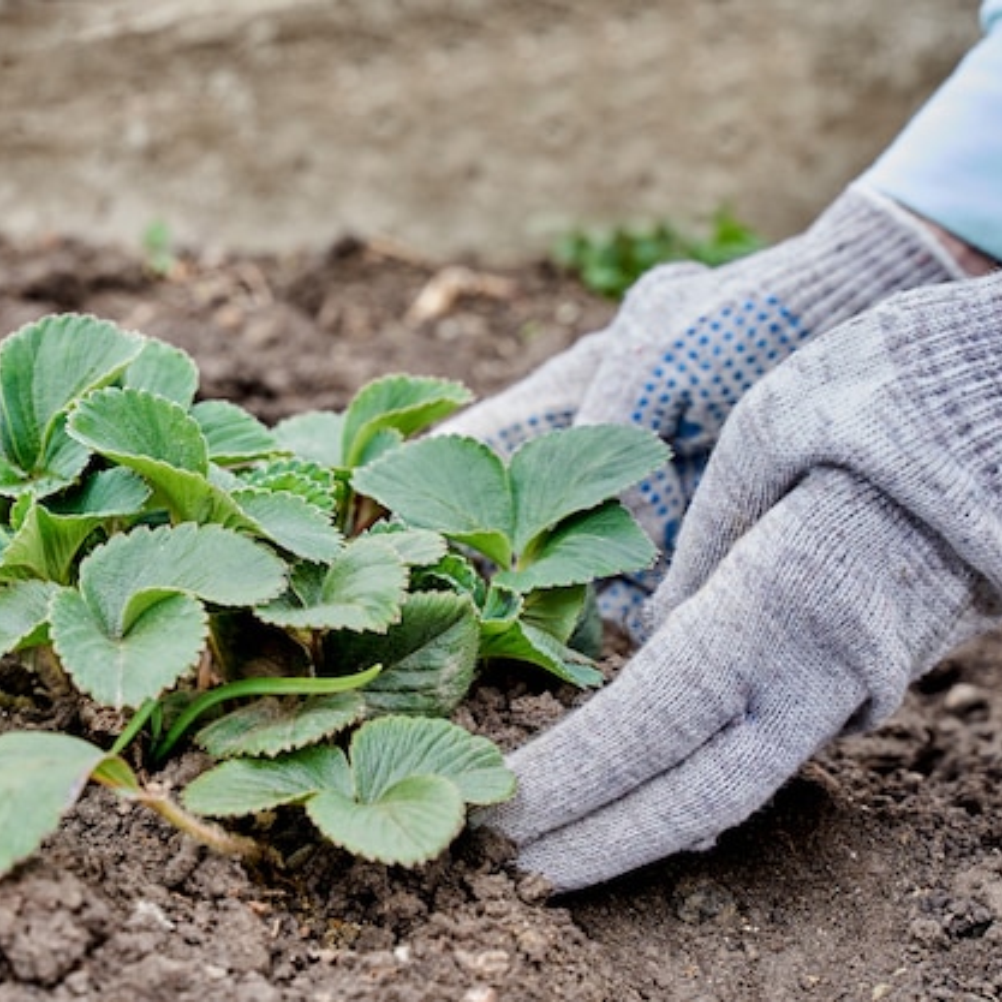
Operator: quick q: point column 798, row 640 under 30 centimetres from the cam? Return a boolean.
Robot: false
